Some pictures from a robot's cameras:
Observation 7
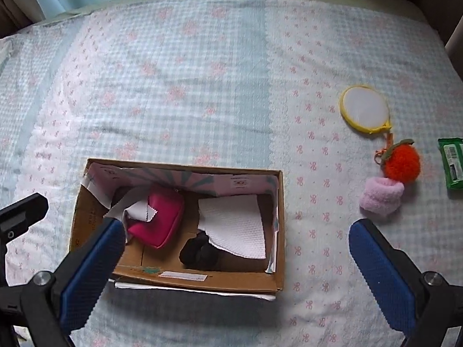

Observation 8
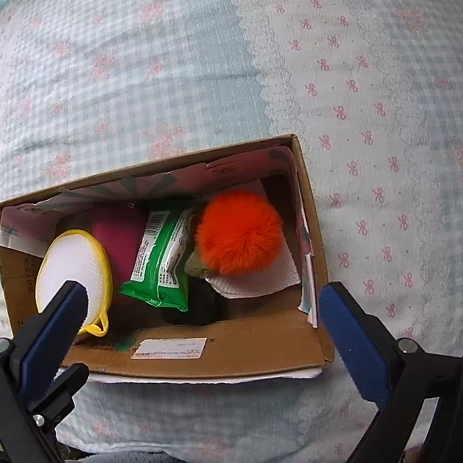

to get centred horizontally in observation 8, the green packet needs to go right.
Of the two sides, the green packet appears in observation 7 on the right.
